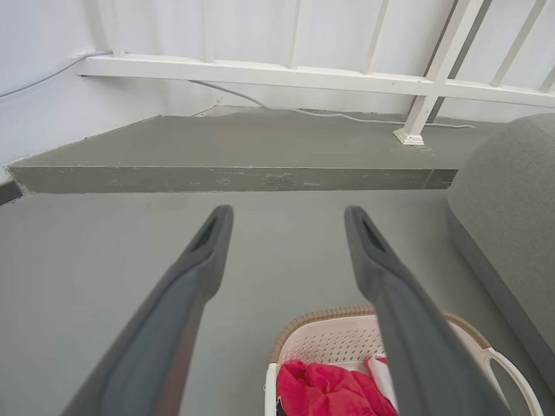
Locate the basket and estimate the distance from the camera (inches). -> (x=337, y=341), 16.0in
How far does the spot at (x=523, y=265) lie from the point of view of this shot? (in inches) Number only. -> 16.9
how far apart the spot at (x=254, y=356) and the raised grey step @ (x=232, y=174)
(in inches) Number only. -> 15.2
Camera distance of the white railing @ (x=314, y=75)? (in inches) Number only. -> 25.8
